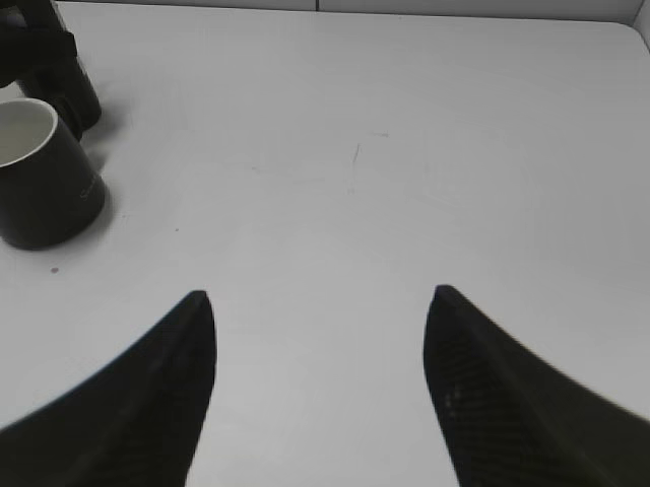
**Question:** How far is the black mug from where the fingertips are, in m? No need to be exact. Format: JSON
**Answer:** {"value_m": 0.33}

